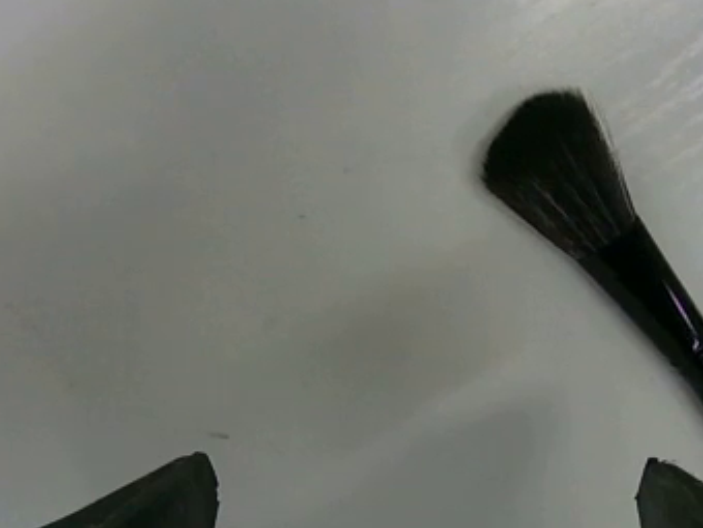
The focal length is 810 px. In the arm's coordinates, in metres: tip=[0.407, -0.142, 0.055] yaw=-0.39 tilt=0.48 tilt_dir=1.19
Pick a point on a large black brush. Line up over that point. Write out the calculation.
Large black brush: pixel (548, 166)
Going straight down, the gripper lands at: (433, 381)
Error right in the picture ≈ 0.024 m
Error up in the picture ≈ 0.050 m
Picture right, in the arm's axes = (cos(yaw), sin(yaw)) = (cos(-0.39), sin(-0.39)) = (0.925, -0.380)
Picture up, in the arm's axes = (-sin(yaw), cos(yaw)) = (0.380, 0.925)
Move = error right × picture right + error up × picture up = 0.024 × (0.925, -0.380) + 0.050 × (0.380, 0.925) = (0.041, 0.037) m
Goal = tip + move = (0.407, -0.142) + (0.041, 0.037) = (0.448, -0.105) m
Distance to move = √(0.041² + 0.037²) = 0.055 m
Lined up already (within 0.02 m)? 0.055 ≥ 0.02, so no
